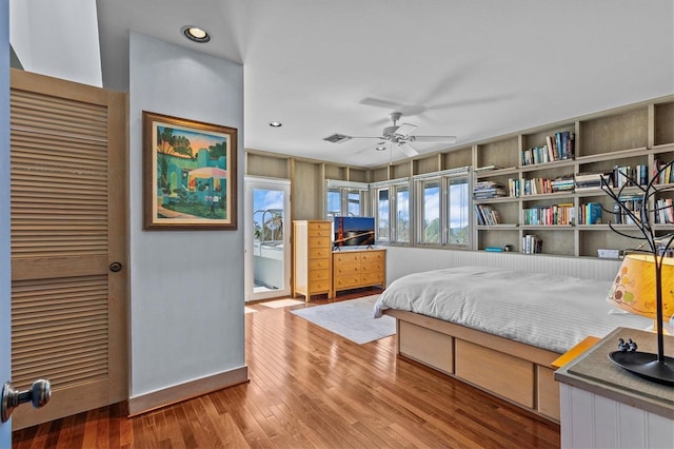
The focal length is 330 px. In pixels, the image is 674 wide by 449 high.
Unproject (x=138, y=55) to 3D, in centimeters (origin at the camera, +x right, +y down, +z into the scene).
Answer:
(-133, -114, 219)

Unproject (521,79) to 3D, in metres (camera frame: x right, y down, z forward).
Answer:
(1.62, -1.27, 2.85)

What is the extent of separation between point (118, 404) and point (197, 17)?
2635 millimetres

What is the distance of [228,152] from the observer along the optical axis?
2559 mm

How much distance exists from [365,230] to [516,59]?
4134mm

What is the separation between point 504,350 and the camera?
2.28 m

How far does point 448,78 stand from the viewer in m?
2.83

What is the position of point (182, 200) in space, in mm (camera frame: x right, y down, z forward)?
(-1117, -172, 2357)

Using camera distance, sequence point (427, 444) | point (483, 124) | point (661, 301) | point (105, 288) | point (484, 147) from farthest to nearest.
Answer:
1. point (484, 147)
2. point (483, 124)
3. point (105, 288)
4. point (427, 444)
5. point (661, 301)

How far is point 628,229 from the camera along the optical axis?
356 cm

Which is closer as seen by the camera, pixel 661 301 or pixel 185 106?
pixel 661 301

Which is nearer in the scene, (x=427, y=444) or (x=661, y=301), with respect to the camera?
(x=661, y=301)

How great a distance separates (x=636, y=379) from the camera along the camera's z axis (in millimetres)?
926

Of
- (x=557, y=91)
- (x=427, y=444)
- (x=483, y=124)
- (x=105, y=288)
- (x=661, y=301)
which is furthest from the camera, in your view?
(x=483, y=124)

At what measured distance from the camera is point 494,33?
7.11 feet

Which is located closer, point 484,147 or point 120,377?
point 120,377

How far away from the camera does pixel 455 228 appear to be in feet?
17.8

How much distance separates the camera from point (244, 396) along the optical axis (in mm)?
2389

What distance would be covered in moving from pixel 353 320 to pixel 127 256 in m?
2.82

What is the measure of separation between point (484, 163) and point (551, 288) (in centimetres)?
276

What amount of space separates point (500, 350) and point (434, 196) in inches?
150

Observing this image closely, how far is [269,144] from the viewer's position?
5098mm

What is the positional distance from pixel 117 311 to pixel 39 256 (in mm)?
574
